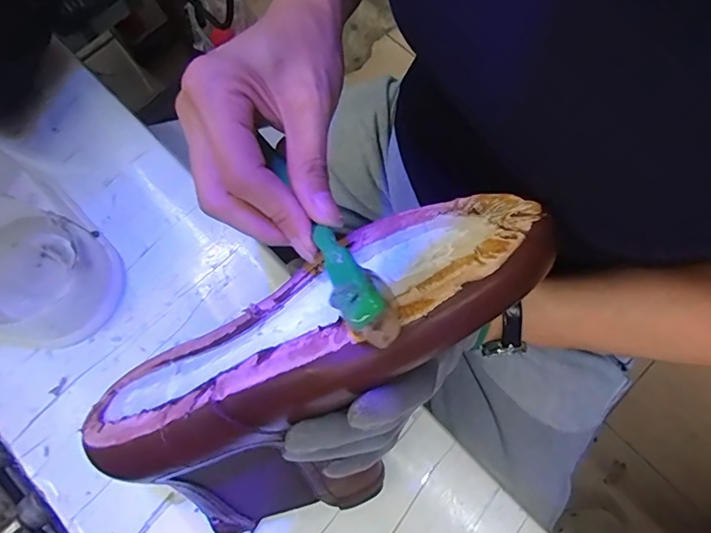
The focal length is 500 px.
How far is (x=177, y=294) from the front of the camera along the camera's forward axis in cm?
39.2

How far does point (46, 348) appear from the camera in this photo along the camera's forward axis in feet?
1.261

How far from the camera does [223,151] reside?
0.206 m

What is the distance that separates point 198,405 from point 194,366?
3.1 cm

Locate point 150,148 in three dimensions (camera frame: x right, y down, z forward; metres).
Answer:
(-0.176, -0.101, 0.432)

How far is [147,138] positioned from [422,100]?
0.777 ft

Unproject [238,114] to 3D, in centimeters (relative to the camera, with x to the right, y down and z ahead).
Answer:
(-4.8, -6.3, 20.9)

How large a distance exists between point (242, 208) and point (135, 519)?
0.833ft

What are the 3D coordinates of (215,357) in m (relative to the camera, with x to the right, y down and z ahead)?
(-0.070, 0.045, 0.249)

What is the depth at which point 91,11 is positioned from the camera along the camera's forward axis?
2.391 ft

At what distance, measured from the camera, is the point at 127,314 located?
39.1 cm

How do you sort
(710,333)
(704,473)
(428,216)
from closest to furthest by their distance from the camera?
(428,216) < (710,333) < (704,473)

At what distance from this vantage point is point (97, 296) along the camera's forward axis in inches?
14.64

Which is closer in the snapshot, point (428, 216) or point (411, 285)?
point (411, 285)

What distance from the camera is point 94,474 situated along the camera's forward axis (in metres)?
0.354

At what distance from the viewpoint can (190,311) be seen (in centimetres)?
38.7

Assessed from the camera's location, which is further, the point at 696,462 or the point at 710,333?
the point at 696,462

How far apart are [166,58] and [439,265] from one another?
1440 millimetres

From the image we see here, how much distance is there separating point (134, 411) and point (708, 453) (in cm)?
130.3

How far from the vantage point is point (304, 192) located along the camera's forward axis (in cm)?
21.6

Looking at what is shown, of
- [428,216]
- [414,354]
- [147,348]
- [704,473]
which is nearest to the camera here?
[414,354]

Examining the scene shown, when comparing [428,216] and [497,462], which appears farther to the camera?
[497,462]

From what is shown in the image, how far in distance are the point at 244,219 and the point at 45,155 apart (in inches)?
12.26
